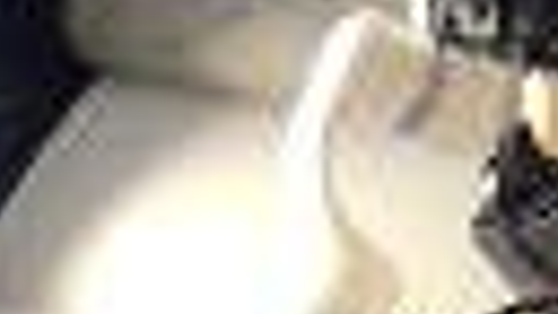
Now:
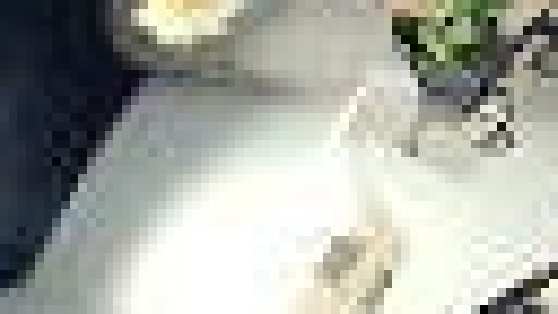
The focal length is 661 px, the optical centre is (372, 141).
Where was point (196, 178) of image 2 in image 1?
[143, 177]
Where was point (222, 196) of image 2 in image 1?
[169, 196]
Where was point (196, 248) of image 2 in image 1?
[141, 247]
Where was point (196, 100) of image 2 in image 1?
[146, 98]
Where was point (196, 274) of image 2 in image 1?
[140, 273]
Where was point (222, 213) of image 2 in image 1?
[169, 214]
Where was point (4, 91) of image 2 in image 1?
out of view
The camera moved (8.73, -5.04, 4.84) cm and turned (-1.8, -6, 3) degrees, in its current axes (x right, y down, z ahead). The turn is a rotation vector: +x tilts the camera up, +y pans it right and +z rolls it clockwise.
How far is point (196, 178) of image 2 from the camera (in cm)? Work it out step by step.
Same point in image 1: (143, 177)
Lens distortion: too large to triangulate
Estimated depth ≈ 309.6 cm
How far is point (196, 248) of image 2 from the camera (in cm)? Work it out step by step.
Same point in image 1: (141, 247)
Lens distortion: too large to triangulate
Estimated depth ≈ 281.2 cm
